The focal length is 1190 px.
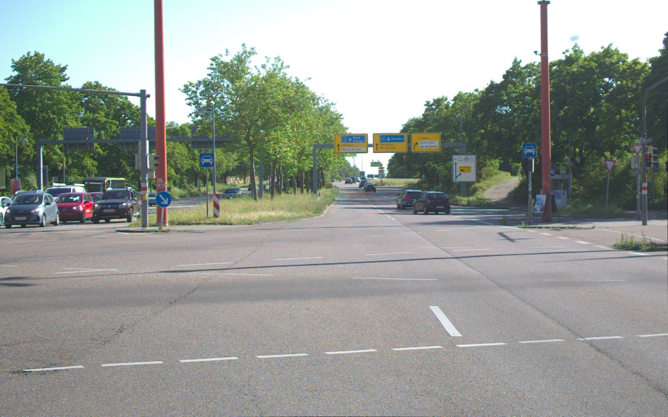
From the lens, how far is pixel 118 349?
38.0ft

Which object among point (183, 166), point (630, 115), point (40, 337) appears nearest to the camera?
point (40, 337)

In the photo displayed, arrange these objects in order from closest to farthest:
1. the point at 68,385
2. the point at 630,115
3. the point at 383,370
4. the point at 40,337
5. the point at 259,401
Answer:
1. the point at 259,401
2. the point at 68,385
3. the point at 383,370
4. the point at 40,337
5. the point at 630,115

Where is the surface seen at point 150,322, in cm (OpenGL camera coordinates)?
(-209, -136, -1373)

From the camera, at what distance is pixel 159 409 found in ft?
28.2

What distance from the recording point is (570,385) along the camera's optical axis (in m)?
9.62

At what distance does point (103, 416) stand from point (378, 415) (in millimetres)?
1912

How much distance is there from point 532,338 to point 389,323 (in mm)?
1919

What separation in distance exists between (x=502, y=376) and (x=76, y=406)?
11.6 feet

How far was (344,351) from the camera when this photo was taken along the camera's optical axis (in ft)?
37.8

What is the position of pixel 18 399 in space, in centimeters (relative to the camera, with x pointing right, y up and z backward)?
(-235, -145, -893)

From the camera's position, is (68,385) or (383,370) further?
(383,370)

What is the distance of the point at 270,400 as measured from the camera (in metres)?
8.89

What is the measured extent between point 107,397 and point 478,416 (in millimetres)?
2860

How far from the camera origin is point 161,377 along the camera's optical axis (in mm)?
9885

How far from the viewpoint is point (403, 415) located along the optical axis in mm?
8260

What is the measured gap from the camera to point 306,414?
835 cm

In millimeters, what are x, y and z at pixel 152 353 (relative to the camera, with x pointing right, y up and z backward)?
(-1697, -1404, -11257)

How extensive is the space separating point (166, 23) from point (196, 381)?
39389 mm

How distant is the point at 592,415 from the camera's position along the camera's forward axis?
27.0 feet

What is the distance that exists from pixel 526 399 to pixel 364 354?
272 centimetres

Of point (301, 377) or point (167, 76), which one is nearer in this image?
point (301, 377)

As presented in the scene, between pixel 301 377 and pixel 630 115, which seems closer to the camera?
pixel 301 377
